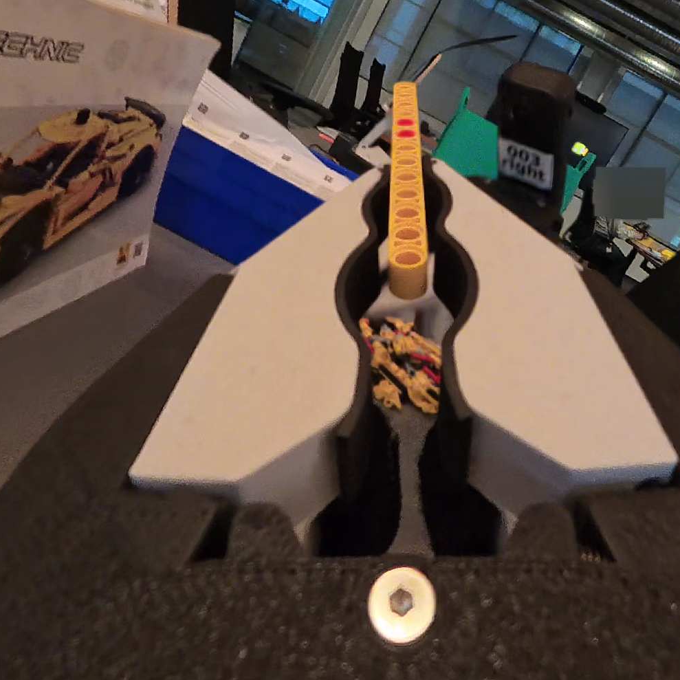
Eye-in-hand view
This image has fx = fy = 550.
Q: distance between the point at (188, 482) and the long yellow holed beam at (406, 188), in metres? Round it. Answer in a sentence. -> The segment joining the point at (188, 482) and the long yellow holed beam at (406, 188) has a length of 0.07 m.
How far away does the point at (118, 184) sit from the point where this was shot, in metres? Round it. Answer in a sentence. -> The point at (118, 184) lies at roughly 0.38 m from the camera.
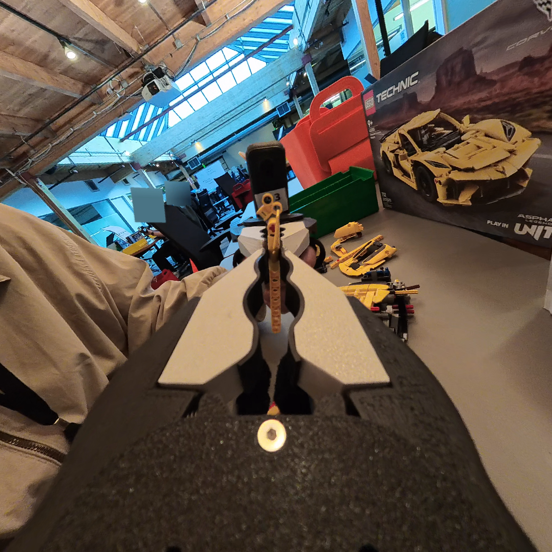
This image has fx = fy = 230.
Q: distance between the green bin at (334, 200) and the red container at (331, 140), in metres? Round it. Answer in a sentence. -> The segment joining the green bin at (334, 200) and the red container at (331, 140) has a length of 0.26 m.
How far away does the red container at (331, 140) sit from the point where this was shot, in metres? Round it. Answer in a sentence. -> The red container at (331, 140) lies at roughly 0.71 m from the camera.
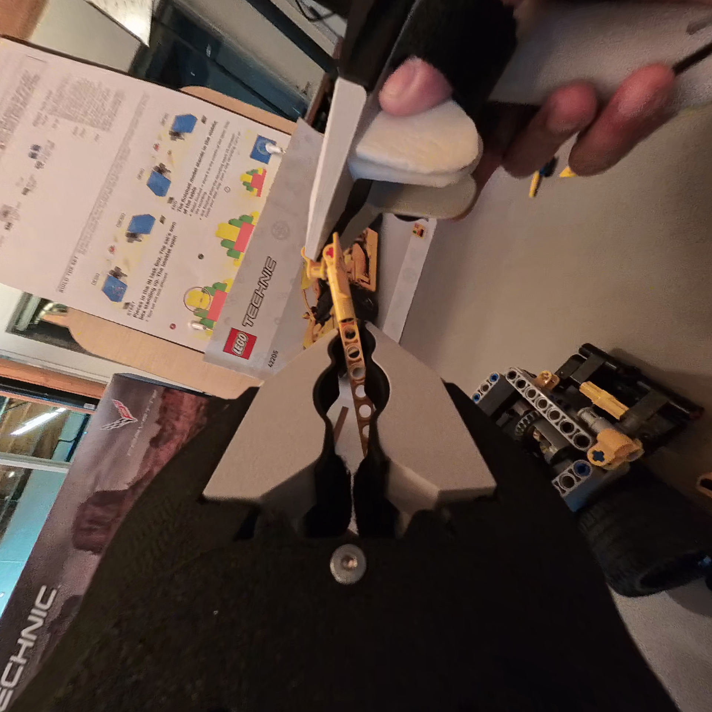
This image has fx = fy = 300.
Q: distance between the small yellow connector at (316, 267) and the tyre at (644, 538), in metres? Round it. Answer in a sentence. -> The segment joining the small yellow connector at (316, 267) and the tyre at (644, 538) has a length of 0.16 m.
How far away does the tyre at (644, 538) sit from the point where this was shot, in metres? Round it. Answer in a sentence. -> The tyre at (644, 538) lies at roughly 0.10 m from the camera.
